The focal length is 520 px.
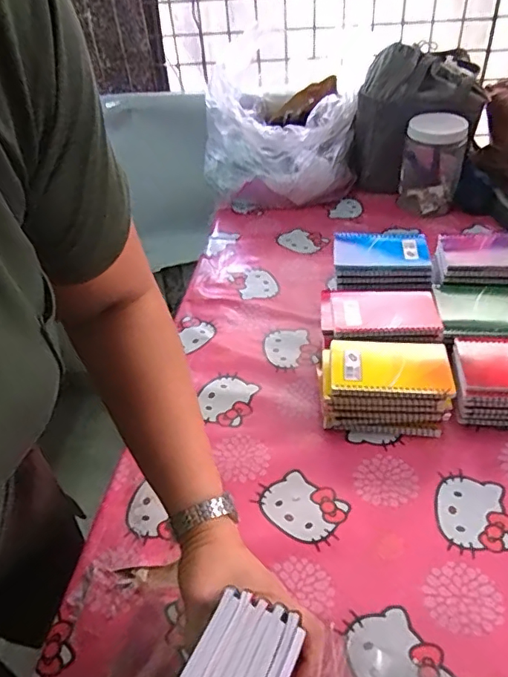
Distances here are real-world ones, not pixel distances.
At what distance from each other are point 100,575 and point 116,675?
88 millimetres

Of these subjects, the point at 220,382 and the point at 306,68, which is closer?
the point at 220,382

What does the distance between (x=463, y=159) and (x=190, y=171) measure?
569 millimetres

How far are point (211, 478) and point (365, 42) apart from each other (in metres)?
0.92

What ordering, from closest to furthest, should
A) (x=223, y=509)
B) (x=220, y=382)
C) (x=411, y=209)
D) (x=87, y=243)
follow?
(x=87, y=243)
(x=223, y=509)
(x=220, y=382)
(x=411, y=209)

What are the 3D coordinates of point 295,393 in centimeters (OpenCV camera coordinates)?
(5.4, 7.0, 66.9)

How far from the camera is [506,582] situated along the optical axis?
47.4 centimetres

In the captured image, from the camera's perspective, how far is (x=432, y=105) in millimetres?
904

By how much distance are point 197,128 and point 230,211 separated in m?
0.26

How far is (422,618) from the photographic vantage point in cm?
46.1

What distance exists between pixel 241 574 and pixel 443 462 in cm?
28.6

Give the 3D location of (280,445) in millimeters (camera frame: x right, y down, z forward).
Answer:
(31, 123, 606)

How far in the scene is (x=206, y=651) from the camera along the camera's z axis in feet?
1.10

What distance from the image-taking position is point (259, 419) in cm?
63.8

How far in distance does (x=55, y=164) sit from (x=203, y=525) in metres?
0.28

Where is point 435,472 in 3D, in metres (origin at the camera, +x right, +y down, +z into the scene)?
(0.196, 0.145, 0.564)

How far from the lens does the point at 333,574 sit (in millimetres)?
493

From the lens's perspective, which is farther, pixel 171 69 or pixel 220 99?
pixel 171 69

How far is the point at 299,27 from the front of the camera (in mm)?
997

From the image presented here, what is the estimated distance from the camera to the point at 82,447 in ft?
4.61

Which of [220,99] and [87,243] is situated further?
[220,99]

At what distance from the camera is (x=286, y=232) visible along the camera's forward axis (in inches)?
37.29

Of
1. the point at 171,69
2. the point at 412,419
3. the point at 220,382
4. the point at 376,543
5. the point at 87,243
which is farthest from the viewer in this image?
the point at 171,69
